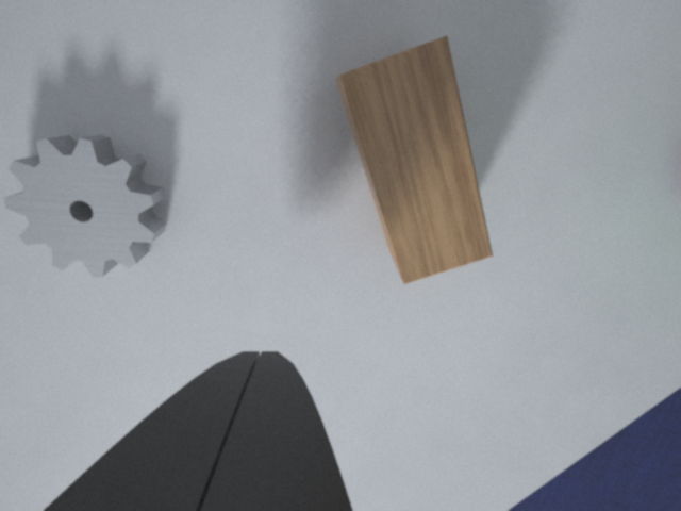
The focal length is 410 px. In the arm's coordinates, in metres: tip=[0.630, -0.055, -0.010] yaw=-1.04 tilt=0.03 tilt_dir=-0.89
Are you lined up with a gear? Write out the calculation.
Gear: at (93, 185)
Going straight down, the gripper lands at: (269, 322)
Gap right in the image: about -0.049 m
Gap up in the image: about 0.057 m
Image right, in the arm's axes = (cos(yaw), sin(yaw)) = (cos(-1.04), sin(-1.04)) = (0.506, -0.862)
Image up, in the arm's axes = (-sin(yaw), cos(yaw)) = (0.862, 0.506)
Move = gap right * image right + gap up * image up = -0.049 * (0.506, -0.862) + 0.057 * (0.862, 0.506) = (0.024, 0.071) m
Goal = tip + move = (0.630, -0.055) + (0.024, 0.071) = (0.654, 0.016) m
Distance to move = sqrt(0.024^2 + 0.071^2) = 0.075 m
Lined up (within 0.02 m)? 0.075 >= 0.02, so no
